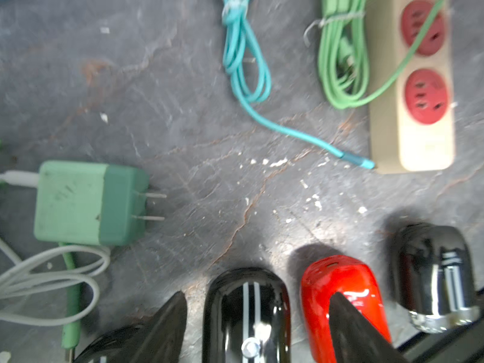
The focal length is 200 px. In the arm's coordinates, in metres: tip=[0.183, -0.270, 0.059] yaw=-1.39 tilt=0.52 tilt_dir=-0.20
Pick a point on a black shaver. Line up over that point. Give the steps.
Black shaver: at (247, 315)
Spot straight below the gripper: (247, 268)
Error right in the picture ≈ -0.002 m
Error up in the picture ≈ -0.021 m
Picture right, in the arm's axes = (cos(yaw), sin(yaw)) = (cos(-1.39), sin(-1.39)) = (0.180, -0.984)
Picture up, in the arm's axes = (-sin(yaw), cos(yaw)) = (0.984, 0.180)
Move = error right × picture right + error up × picture up = -0.002 × (0.180, -0.984) + (-0.021) × (0.984, 0.180) = (-0.021, -0.002) m
New position = tip + move = (0.183, -0.270) + (-0.021, -0.002) = (0.162, -0.272) m
Length of the move = √((-0.021)² + (-0.002)²) = 0.021 m
Lined up to begin with (within 0.02 m)? 0.021 ≥ 0.02, so no
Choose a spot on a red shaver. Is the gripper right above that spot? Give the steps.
Red shaver: at (341, 282)
Spot straight below the gripper: (247, 268)
Error right in the picture ≈ 0.059 m
Error up in the picture ≈ -0.010 m
Picture right, in the arm's axes = (cos(yaw), sin(yaw)) = (cos(-1.39), sin(-1.39)) = (0.180, -0.984)
Picture up, in the arm's axes = (-sin(yaw), cos(yaw)) = (0.984, 0.180)
Move = error right × picture right + error up × picture up = 0.059 × (0.180, -0.984) + (-0.010) × (0.984, 0.180) = (0.001, -0.060) m
New position = tip + move = (0.183, -0.270) + (0.001, -0.060) = (0.184, -0.330) m
Length of the move = √(0.001² + (-0.060)²) = 0.060 m
Lined up (within 0.02 m)? 0.060 ≥ 0.02, so no
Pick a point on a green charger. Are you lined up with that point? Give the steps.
Green charger: at (89, 202)
Spot straight below the gripper: (247, 268)
Error right in the picture ≈ -0.084 m
Error up in the picture ≈ 0.042 m
Picture right, in the arm's axes = (cos(yaw), sin(yaw)) = (cos(-1.39), sin(-1.39)) = (0.180, -0.984)
Picture up, in the arm's axes = (-sin(yaw), cos(yaw)) = (0.984, 0.180)
Move = error right × picture right + error up × picture up = -0.084 × (0.180, -0.984) + 0.042 × (0.984, 0.180) = (0.026, 0.090) m
New position = tip + move = (0.183, -0.270) + (0.026, 0.090) = (0.209, -0.180) m
Length of the move = √(0.026² + 0.090²) = 0.094 m
Lined up (within 0.02 m)? 0.094 ≥ 0.02, so no
